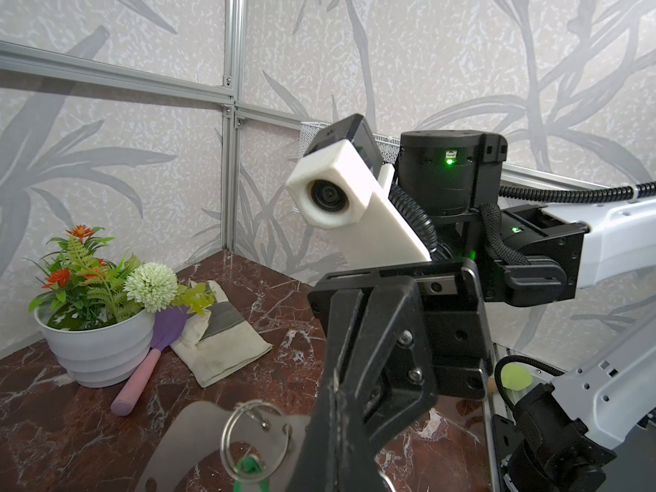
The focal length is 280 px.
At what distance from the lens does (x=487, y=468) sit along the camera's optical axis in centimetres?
40.3

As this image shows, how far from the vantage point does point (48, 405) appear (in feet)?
1.251

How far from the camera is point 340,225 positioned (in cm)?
14.3

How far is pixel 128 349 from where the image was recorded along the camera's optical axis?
397 millimetres

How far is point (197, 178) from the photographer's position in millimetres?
716

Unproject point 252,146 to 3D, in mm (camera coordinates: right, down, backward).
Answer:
(-203, -253, -754)

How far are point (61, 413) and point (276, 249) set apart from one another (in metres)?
0.530

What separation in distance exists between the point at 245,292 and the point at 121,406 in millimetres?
313

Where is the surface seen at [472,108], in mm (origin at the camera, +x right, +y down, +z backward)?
(287, -254, -535)

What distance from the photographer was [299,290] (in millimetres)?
705

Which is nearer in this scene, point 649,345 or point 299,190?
point 299,190

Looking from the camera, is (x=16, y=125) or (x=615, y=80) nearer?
(x=16, y=125)

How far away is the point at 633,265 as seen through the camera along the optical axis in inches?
8.55

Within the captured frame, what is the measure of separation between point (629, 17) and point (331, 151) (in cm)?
63.3

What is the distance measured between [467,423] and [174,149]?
779 millimetres

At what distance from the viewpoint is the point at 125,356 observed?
0.401 m

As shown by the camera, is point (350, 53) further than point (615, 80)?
Yes

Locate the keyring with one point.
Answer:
(226, 444)
